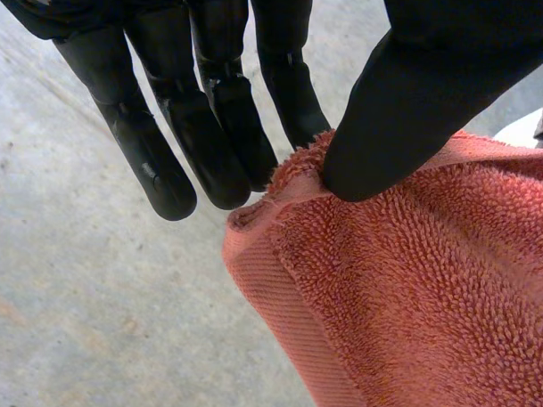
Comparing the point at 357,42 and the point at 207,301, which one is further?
the point at 357,42

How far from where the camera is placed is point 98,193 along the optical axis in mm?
652

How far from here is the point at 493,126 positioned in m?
0.944

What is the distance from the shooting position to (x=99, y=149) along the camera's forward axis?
67.3 centimetres

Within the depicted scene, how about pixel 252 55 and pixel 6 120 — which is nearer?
pixel 6 120

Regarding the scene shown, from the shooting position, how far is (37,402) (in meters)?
0.549

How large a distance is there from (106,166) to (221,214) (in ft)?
0.784

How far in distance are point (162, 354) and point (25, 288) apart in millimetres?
260

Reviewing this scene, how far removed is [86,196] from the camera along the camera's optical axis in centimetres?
64.6

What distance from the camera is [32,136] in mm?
647

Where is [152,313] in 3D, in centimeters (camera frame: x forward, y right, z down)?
(62.4, -21.4, 20.0)

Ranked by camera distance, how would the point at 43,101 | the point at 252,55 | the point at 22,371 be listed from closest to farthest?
1. the point at 22,371
2. the point at 43,101
3. the point at 252,55

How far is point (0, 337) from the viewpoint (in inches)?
21.97

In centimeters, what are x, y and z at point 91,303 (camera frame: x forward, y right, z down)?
(60.3, -31.5, 17.5)

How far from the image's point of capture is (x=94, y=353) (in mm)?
586

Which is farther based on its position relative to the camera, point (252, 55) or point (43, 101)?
point (252, 55)

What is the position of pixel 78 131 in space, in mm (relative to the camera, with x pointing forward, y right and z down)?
(671, -373, -140)

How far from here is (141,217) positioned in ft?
2.168

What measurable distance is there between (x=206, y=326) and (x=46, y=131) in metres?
0.476

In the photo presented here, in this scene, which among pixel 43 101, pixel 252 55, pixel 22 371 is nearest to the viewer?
pixel 22 371

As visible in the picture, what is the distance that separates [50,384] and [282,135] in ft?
2.065

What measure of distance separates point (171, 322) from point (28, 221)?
1.020ft

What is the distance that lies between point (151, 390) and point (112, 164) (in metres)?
0.419
